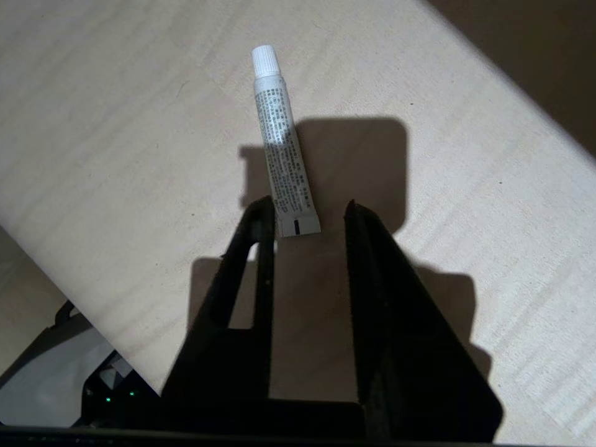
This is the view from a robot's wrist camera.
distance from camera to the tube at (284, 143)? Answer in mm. The depth is 158 mm.
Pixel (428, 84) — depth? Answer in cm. Its depth is about 15.8 cm.
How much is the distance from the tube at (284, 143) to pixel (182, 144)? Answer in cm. Around 4.4 cm.
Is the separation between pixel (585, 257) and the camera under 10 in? Yes
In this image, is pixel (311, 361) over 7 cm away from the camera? Yes
